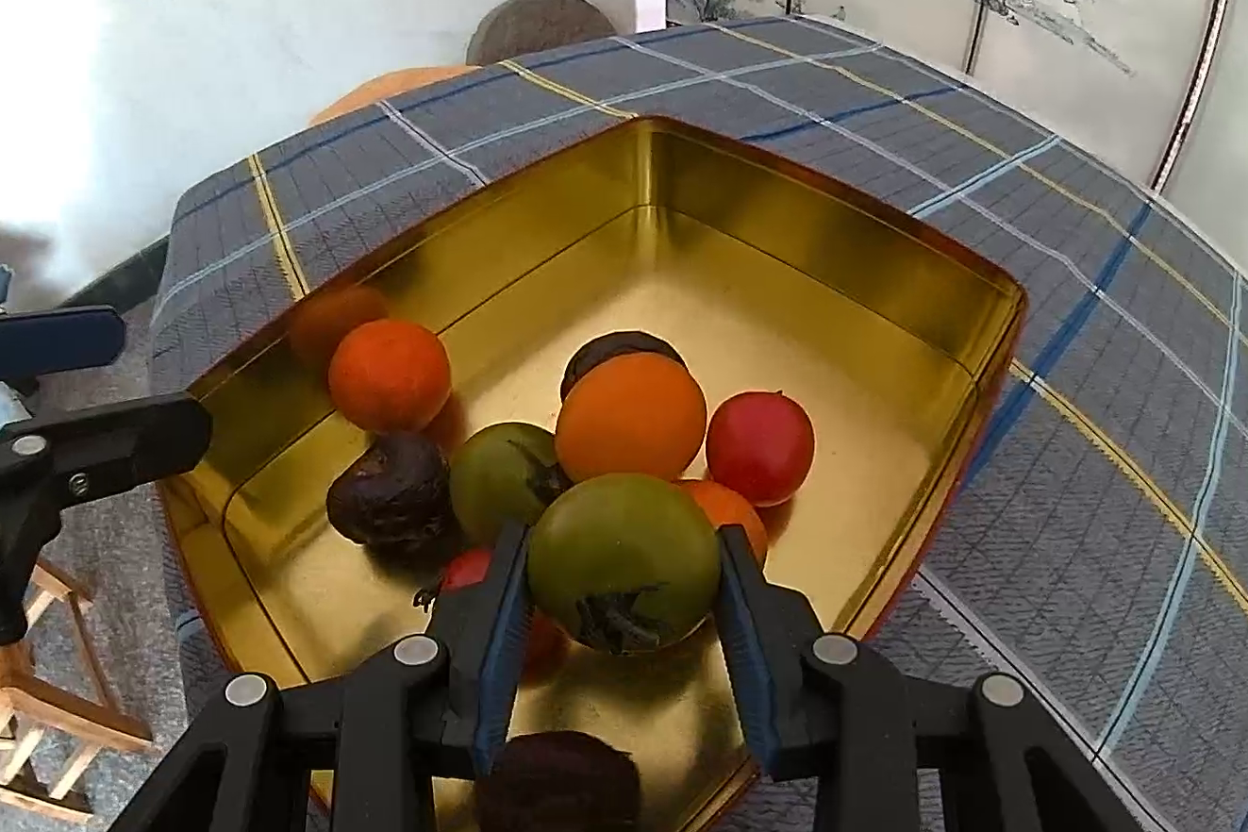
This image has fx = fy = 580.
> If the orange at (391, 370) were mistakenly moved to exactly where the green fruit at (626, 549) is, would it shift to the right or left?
right
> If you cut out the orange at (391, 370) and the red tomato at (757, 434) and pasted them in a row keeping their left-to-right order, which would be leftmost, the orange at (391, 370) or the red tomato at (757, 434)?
the orange
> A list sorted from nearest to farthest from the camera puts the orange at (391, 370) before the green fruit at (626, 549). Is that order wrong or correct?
wrong
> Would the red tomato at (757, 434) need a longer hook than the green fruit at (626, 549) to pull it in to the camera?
yes
